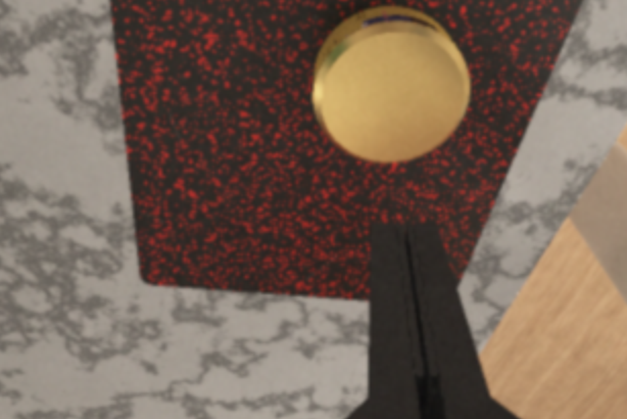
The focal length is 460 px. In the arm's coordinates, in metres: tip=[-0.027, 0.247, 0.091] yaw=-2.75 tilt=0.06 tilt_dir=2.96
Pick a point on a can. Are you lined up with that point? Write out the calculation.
Can: pixel (389, 84)
Where the gripper would land: (366, 69)
Offset right in the image ≈ 0.011 m
Offset up in the image ≈ -0.009 m
Image right, in the arm's axes = (cos(yaw), sin(yaw)) = (cos(-2.75), sin(-2.75)) = (-0.924, -0.382)
Image up, in the arm's axes = (-sin(yaw), cos(yaw)) = (0.382, -0.924)
Move = offset right × image right + offset up × image up = 0.011 × (-0.924, -0.382) + (-0.009) × (0.382, -0.924) = (-0.014, 0.004) m
New position = tip + move = (-0.027, 0.247) + (-0.014, 0.004) = (-0.041, 0.251) m
Distance to move = √((-0.014)² + 0.004²) = 0.015 m
Lined up (within 0.02 m)? 0.015 < 0.02, so yes
